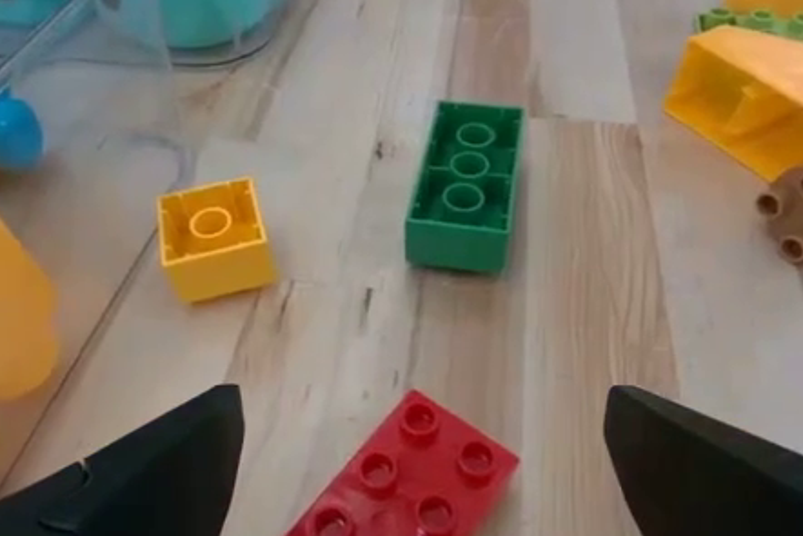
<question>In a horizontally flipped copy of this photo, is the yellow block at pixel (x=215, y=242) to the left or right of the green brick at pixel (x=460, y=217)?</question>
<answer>right</answer>
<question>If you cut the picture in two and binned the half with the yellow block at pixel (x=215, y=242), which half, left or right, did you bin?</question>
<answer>left</answer>
